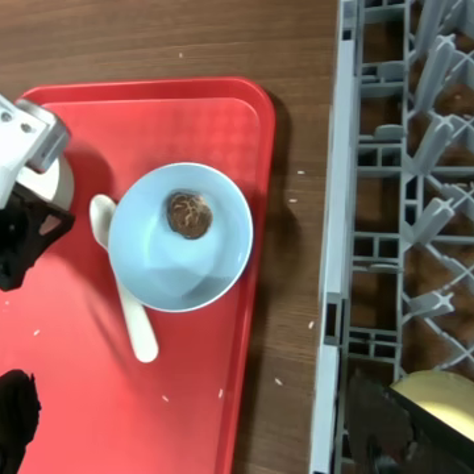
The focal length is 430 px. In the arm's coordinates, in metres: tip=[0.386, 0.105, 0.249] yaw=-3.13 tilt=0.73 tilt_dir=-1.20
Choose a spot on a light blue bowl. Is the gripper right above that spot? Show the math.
Light blue bowl: pixel (175, 270)
Where the gripper would land: (285, 357)
Error right in the picture ≈ -0.091 m
Error up in the picture ≈ 0.072 m
Picture right, in the arm's axes = (cos(yaw), sin(yaw)) = (cos(-3.13), sin(-3.13)) = (-1.000, -0.012)
Picture up, in the arm's axes = (-sin(yaw), cos(yaw)) = (0.012, -1.000)
Move = error right * picture right + error up * picture up = -0.091 * (-1.000, -0.012) + 0.072 * (0.012, -1.000) = (0.092, -0.071) m
Goal = tip + move = (0.386, 0.105) + (0.092, -0.071) = (0.478, 0.034) m
Distance to move = sqrt(0.092^2 + (-0.071)^2) = 0.116 m
Lined up (within 0.02 m)? 0.116 >= 0.02, so no
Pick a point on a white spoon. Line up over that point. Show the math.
White spoon: pixel (103, 206)
Where the gripper would land: (285, 357)
Error right in the picture ≈ -0.161 m
Error up in the picture ≈ 0.135 m
Picture right, in the arm's axes = (cos(yaw), sin(yaw)) = (cos(-3.13), sin(-3.13)) = (-1.000, -0.012)
Picture up, in the arm's axes = (-sin(yaw), cos(yaw)) = (0.012, -1.000)
Move = error right * picture right + error up * picture up = -0.161 * (-1.000, -0.012) + 0.135 * (0.012, -1.000) = (0.163, -0.133) m
Goal = tip + move = (0.386, 0.105) + (0.163, -0.133) = (0.549, -0.028) m
Distance to move = sqrt(0.163^2 + (-0.133)^2) = 0.210 m
Lined up already (within 0.02 m)? 0.210 >= 0.02, so no
